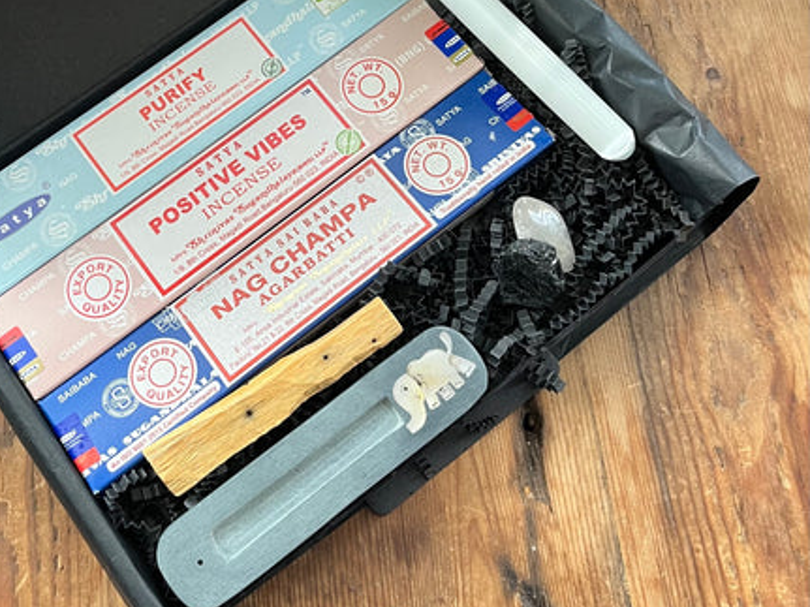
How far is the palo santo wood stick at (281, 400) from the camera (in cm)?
53.8
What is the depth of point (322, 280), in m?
0.57
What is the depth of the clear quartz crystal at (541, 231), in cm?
56.7
